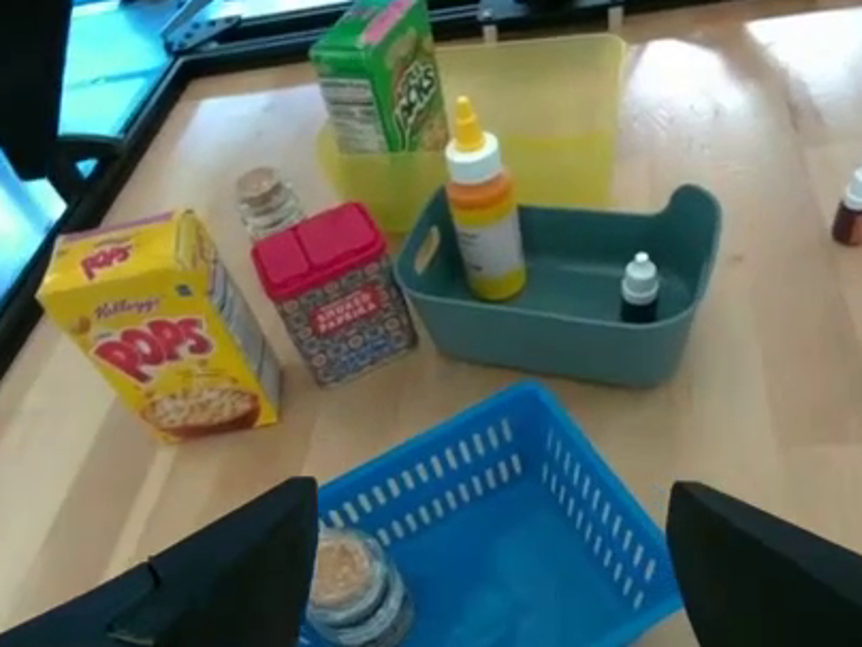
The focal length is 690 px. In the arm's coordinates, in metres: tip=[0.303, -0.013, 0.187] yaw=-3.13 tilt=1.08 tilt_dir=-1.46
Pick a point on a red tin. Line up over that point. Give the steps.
Red tin: at (331, 293)
Spot straight below the gripper: below the image
Offset right in the image ≈ -0.083 m
Offset up in the image ≈ 0.212 m
Image right, in the arm's axes = (cos(yaw), sin(yaw)) = (cos(-3.13), sin(-3.13)) = (-1.000, -0.012)
Image up, in the arm's axes = (-sin(yaw), cos(yaw)) = (0.012, -1.000)
Move = offset right × image right + offset up × image up = -0.083 × (-1.000, -0.012) + 0.212 × (0.012, -1.000) = (0.086, -0.211) m
Target = tip + move = (0.303, -0.013) + (0.086, -0.211) = (0.389, -0.224) m
Length of the move = √(0.086² + (-0.211)²) = 0.228 m
Lined up before the move (within 0.02 m)? 0.228 ≥ 0.02, so no
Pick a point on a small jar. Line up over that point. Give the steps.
Small jar: at (346, 590)
Spot straight below the gripper: below the image
Offset right in the image ≈ -0.067 m
Offset up in the image ≈ 0.057 m
Image right, in the arm's axes = (cos(yaw), sin(yaw)) = (cos(-3.13), sin(-3.13)) = (-1.000, -0.012)
Image up, in the arm's axes = (-sin(yaw), cos(yaw)) = (0.012, -1.000)
Move = offset right × image right + offset up × image up = -0.067 × (-1.000, -0.012) + 0.057 × (0.012, -1.000) = (0.068, -0.056) m
Target = tip + move = (0.303, -0.013) + (0.068, -0.056) = (0.371, -0.069) m
Length of the move = √(0.068² + (-0.056)²) = 0.088 m
Lined up before the move (within 0.02 m)? 0.088 ≥ 0.02, so no
